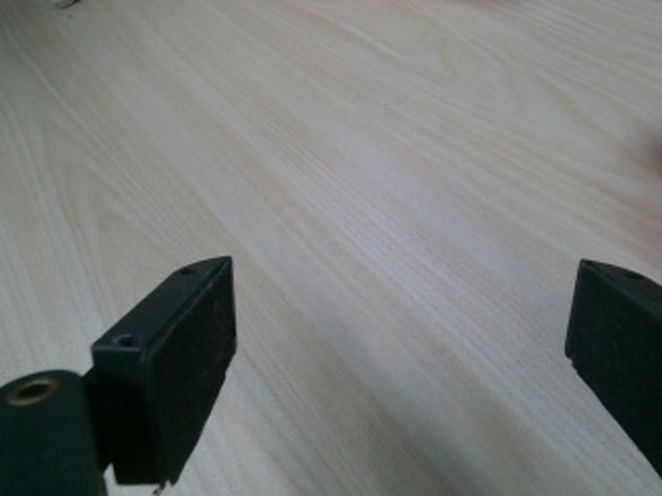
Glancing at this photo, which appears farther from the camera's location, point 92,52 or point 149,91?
point 92,52

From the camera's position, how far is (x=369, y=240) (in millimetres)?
169

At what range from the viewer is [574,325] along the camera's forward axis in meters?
0.09

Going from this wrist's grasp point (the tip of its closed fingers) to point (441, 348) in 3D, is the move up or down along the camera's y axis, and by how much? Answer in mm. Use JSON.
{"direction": "down", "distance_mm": 26}

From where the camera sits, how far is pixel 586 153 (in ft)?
0.57

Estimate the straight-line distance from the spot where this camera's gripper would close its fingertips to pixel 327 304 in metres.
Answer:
0.05

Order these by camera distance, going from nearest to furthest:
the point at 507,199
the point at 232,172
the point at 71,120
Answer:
the point at 507,199 → the point at 232,172 → the point at 71,120

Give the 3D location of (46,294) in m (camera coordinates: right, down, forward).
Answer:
(-0.111, 0.018, 0.182)

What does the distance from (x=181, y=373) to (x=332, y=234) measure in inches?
4.15

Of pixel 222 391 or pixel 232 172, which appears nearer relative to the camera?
pixel 222 391

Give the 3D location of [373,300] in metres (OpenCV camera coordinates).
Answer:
(0.015, 0.018, 0.155)

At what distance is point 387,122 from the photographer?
20.0 centimetres

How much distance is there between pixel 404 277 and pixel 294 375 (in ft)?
0.16

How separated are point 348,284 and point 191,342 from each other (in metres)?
0.09

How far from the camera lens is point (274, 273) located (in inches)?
6.63

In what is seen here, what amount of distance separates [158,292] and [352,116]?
147 mm

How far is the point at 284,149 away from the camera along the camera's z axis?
0.20m

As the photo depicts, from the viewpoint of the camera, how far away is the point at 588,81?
194mm

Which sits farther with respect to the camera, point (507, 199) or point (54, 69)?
point (54, 69)

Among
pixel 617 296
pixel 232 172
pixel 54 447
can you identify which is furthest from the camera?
pixel 232 172

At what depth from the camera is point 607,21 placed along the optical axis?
0.697 feet

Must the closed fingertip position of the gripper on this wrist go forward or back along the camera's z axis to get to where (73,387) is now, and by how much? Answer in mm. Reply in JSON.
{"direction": "back", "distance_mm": 48}

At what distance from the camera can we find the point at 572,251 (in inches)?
5.96

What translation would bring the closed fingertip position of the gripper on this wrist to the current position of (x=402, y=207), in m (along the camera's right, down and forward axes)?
(0.013, -0.022, 0.063)

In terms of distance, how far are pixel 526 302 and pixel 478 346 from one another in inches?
0.88

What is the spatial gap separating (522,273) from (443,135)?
0.07m

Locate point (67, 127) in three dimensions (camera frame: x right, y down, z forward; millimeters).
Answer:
(-135, -62, 238)
